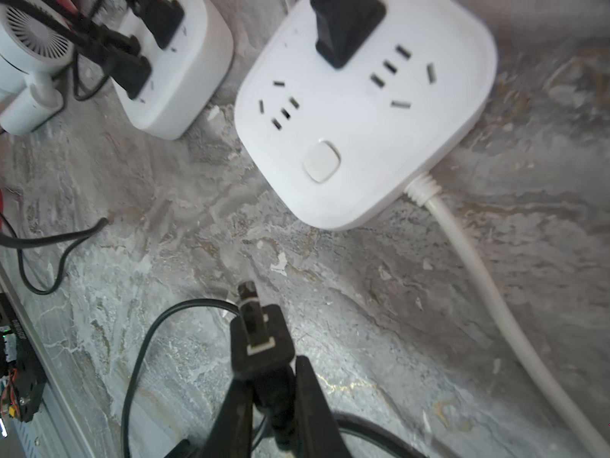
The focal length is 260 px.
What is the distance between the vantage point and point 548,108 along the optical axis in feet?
0.37

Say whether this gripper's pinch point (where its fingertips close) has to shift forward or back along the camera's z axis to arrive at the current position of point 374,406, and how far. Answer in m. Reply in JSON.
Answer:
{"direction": "forward", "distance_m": 0.043}

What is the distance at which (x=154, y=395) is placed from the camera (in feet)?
0.68

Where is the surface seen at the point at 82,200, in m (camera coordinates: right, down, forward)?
(-0.259, -0.030, 0.269)

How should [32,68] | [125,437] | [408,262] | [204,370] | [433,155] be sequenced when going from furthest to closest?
[32,68], [125,437], [204,370], [408,262], [433,155]

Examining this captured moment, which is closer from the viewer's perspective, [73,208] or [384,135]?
[384,135]

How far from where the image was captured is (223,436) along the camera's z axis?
60mm

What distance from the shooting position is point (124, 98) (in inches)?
7.34

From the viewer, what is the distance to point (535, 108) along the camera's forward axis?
11.4cm

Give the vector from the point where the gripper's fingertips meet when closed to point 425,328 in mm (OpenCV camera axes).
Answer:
(67, -5, 34)

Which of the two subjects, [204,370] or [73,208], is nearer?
[204,370]

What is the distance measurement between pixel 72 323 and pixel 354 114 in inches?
14.32

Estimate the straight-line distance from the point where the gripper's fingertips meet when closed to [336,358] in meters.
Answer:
0.06

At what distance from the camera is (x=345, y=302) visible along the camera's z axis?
0.476 feet

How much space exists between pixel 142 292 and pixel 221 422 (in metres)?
0.20

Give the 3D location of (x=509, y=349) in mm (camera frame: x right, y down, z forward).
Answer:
(84, 47, 117)

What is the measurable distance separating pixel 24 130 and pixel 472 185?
1.726 feet

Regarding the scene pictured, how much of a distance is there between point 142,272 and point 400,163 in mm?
226

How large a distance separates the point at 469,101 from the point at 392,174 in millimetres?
34

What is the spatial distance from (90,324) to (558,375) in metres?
0.36

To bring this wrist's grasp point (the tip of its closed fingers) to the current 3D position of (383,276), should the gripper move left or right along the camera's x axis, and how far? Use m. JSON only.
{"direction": "right", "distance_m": 0.050}

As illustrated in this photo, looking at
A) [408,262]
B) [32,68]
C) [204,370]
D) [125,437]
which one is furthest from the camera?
[32,68]

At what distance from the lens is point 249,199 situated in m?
0.17

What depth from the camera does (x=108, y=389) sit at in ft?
0.78

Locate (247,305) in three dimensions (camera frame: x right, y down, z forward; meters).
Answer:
(-0.017, 0.021, 0.075)

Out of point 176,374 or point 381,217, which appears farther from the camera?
point 176,374

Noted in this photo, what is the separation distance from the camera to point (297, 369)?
86mm
